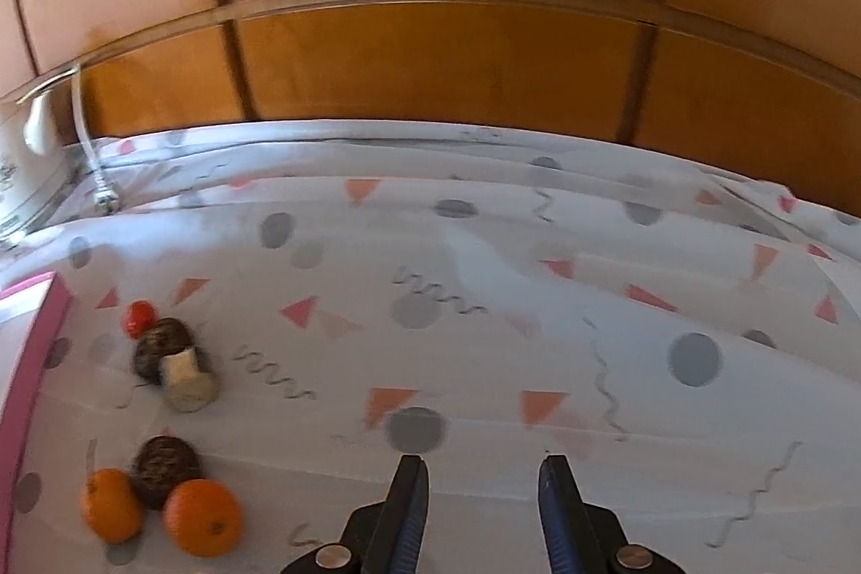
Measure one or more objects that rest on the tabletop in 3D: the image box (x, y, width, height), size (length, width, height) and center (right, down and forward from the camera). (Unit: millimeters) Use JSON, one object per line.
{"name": "orange fruit", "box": [162, 479, 82, 78], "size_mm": [37, 35, 33], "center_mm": [-112, 110, 188]}

